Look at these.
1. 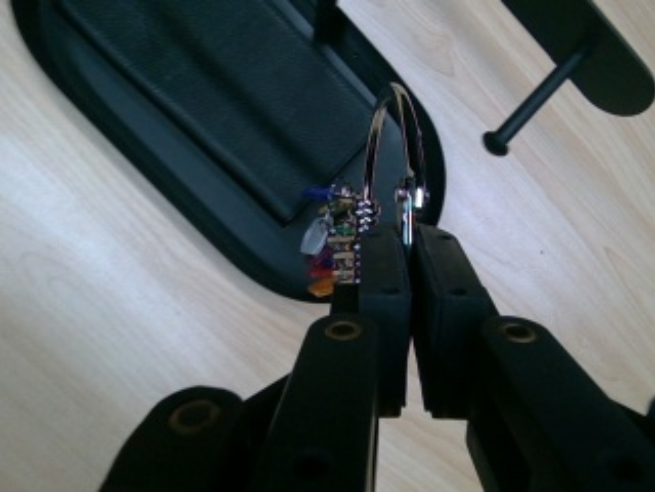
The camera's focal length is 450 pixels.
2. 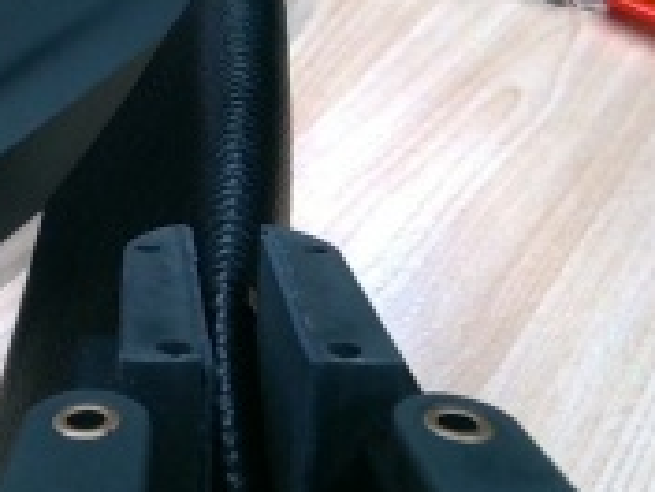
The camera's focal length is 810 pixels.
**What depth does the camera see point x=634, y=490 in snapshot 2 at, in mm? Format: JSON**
{"value_mm": 187}

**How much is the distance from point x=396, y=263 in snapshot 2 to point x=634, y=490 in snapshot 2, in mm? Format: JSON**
{"value_mm": 79}

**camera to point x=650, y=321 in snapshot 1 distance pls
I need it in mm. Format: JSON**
{"value_mm": 326}

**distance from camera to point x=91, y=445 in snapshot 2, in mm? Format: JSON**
{"value_mm": 65}

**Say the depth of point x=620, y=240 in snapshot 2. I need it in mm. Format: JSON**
{"value_mm": 240}

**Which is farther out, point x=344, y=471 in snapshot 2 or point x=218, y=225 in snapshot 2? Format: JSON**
{"value": "point x=218, y=225 in snapshot 2"}

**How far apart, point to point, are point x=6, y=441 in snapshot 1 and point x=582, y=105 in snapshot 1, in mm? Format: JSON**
{"value_mm": 452}

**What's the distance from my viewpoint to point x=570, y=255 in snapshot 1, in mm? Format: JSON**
{"value_mm": 319}

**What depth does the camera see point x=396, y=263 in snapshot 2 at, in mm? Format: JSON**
{"value_mm": 233}

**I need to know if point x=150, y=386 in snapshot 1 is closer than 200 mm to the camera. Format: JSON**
{"value": false}

